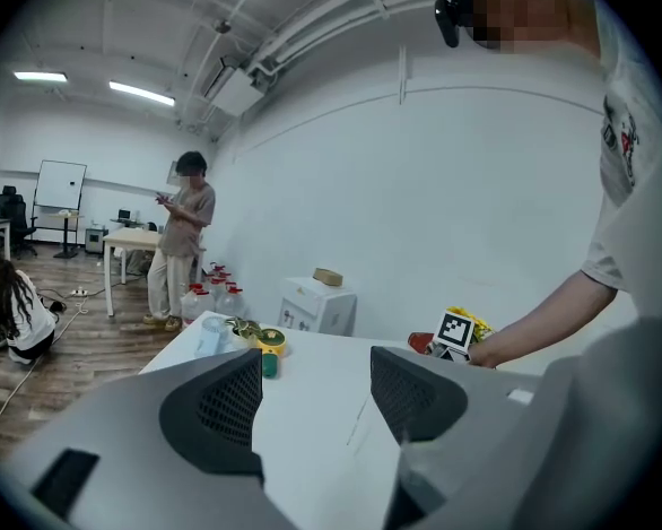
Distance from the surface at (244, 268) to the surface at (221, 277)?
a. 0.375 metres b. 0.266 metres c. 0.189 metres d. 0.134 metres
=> b.
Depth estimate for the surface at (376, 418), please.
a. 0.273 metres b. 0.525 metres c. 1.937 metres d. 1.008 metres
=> a.
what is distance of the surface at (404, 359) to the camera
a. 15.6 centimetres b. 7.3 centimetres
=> b.
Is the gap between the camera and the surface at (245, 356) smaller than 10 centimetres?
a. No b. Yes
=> b.
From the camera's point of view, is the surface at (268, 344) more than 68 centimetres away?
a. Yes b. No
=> b.
